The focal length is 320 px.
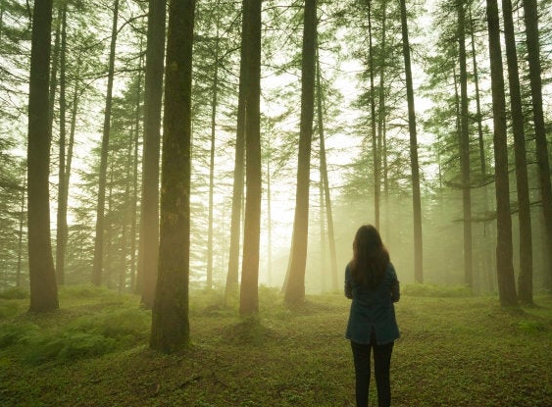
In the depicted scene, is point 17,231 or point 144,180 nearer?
point 144,180

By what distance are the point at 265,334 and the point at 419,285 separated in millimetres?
9648

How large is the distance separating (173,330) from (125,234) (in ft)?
67.9

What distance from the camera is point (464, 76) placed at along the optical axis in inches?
652

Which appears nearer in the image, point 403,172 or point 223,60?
point 223,60

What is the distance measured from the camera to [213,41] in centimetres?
1223

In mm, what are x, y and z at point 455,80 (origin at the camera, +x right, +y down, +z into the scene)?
(10321, -7051, 18149)

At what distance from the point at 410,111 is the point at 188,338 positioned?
48.6 feet

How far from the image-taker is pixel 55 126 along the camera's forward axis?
18.7m

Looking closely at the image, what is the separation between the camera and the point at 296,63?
512 inches

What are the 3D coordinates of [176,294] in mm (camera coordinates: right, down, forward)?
(-1713, 1576, 5447)

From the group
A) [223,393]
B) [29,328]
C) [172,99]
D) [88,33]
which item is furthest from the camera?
[88,33]

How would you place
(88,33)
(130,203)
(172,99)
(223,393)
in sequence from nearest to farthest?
(223,393) < (172,99) < (88,33) < (130,203)

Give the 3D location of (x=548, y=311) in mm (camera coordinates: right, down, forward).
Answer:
(8036, 3181, 9276)

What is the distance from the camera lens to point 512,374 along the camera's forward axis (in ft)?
15.9

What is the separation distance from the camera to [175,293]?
5.43 meters

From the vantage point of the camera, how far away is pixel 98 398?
4272 millimetres

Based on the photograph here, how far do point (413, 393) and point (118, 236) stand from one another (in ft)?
84.7

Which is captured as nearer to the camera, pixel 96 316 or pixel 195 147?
pixel 96 316

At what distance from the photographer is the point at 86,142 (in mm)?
20639

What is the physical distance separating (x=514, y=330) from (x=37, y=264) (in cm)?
1242

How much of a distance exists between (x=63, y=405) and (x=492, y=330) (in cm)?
850

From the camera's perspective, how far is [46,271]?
9.08 m
